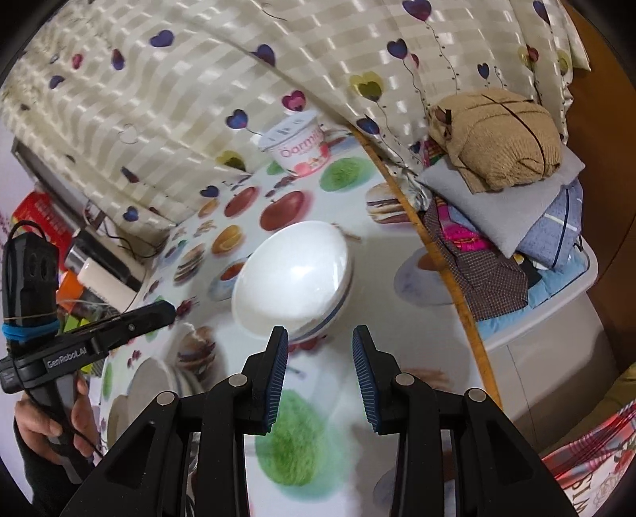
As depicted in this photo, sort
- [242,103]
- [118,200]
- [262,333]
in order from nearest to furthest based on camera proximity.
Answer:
1. [262,333]
2. [242,103]
3. [118,200]

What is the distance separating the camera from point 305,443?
0.543ft

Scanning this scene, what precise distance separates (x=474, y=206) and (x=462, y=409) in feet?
1.48

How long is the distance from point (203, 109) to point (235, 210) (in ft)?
0.79

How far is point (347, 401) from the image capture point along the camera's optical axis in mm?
173

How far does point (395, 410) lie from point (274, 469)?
172 millimetres

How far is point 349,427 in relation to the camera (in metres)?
0.16

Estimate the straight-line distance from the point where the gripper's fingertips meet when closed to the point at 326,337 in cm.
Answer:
8.9

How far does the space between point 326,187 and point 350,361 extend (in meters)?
0.25

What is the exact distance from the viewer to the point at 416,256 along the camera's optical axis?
213 millimetres

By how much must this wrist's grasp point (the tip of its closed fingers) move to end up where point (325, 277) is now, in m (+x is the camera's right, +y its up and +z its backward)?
(0.006, 0.030, -0.091)

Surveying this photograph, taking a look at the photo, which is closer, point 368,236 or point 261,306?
point 261,306

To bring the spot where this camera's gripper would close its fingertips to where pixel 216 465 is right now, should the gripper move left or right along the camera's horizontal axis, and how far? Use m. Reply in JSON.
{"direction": "left", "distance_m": 0.026}

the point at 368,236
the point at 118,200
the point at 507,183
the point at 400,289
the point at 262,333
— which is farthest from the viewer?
the point at 118,200

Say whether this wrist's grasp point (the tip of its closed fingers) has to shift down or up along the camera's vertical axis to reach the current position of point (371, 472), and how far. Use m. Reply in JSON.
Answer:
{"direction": "down", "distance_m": 0.111}

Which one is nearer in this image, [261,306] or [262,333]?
[262,333]

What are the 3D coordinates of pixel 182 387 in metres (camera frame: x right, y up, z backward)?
(-0.125, -0.108, -0.183)

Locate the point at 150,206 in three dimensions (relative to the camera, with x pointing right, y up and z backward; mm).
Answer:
(-466, 179, -550)

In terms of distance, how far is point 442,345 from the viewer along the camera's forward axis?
0.524 ft

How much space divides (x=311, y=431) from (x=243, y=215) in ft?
1.22

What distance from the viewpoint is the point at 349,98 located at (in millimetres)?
338

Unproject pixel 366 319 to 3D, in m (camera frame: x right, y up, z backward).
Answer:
(0.042, -0.042, -0.205)

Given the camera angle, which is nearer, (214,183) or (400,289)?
(400,289)

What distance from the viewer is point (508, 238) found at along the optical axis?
0.34m

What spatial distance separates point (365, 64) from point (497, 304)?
54.7 cm

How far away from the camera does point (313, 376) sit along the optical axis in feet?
0.65

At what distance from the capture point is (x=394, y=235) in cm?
23.9
